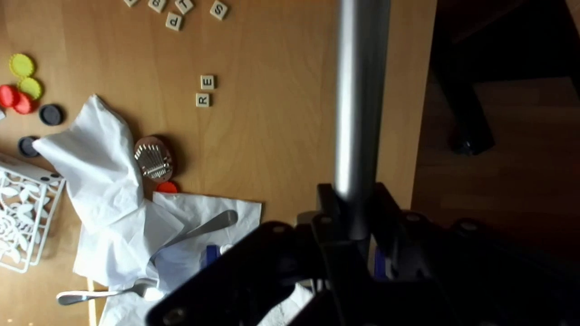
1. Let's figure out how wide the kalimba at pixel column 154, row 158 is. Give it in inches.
1.9 inches
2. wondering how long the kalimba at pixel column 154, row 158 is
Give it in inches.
2.7 inches
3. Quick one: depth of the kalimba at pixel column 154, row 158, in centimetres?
47.7 centimetres
